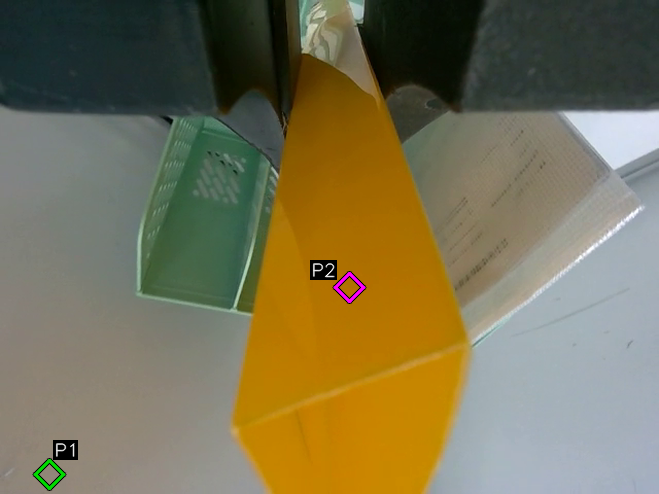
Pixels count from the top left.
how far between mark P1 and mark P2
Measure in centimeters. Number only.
33.7
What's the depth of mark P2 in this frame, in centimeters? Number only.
5.4
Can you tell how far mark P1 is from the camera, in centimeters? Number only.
28.0
